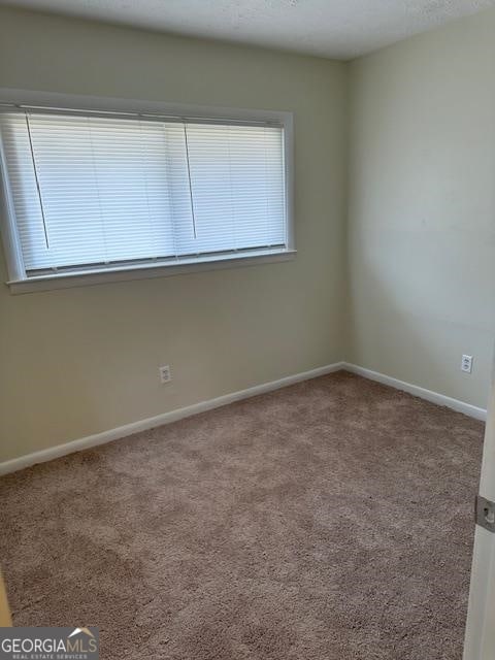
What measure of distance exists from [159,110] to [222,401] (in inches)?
80.4

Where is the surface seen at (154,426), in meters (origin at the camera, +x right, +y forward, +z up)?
(-0.65, 3.03, -0.68)

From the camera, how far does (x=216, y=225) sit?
3062 mm

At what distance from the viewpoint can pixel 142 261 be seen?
2818mm

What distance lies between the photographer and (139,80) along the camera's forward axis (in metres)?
2.57

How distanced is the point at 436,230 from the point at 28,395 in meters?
2.85

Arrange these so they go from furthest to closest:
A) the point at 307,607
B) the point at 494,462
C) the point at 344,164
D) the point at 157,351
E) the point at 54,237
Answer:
the point at 344,164 > the point at 157,351 > the point at 54,237 > the point at 307,607 > the point at 494,462

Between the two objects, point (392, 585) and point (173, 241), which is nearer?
point (392, 585)

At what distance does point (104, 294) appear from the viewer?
2.70 metres

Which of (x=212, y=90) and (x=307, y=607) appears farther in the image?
(x=212, y=90)

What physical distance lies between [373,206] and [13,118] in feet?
8.20

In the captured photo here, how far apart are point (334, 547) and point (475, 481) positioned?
93 centimetres

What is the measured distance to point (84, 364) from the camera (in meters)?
2.71

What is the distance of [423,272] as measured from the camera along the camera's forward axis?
3.12 metres

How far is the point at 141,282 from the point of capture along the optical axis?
281 centimetres

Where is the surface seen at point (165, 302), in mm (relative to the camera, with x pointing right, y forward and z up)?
(-555, 2928, 185)

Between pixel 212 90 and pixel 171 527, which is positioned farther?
pixel 212 90

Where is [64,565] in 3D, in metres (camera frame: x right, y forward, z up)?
(-0.79, 1.86, -1.01)

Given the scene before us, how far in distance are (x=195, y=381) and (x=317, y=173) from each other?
1.88 metres

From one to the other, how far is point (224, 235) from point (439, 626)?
8.18ft

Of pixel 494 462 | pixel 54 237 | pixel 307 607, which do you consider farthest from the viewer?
pixel 54 237

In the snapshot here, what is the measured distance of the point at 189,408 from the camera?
317 cm

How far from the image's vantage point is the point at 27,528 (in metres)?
2.09
